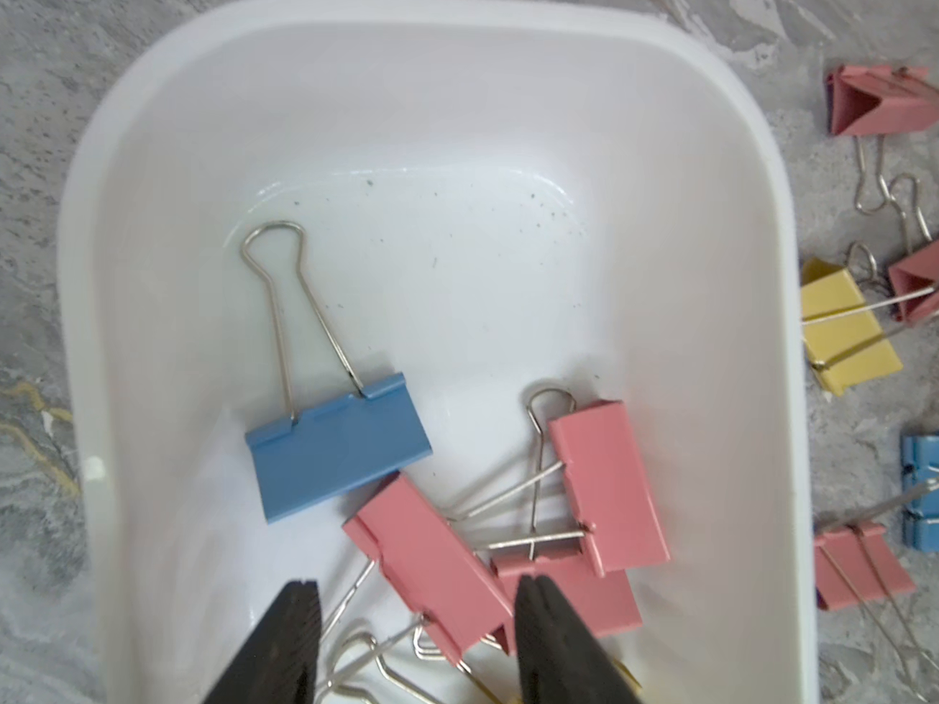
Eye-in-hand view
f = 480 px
In this shot, the vertical image direction of the yellow clip at 834,339 with respect to the pink clip at 397,531 is up.
Which way the pink clip at 397,531 moves to reach the yellow clip at 834,339, left or right in the image: right.
Taking the yellow clip at 834,339 as reference, the blue clip at 326,449 appears on the left side in the photo.
Vertical direction in the photo, the yellow clip at 834,339 to the blue clip at 326,449: down.
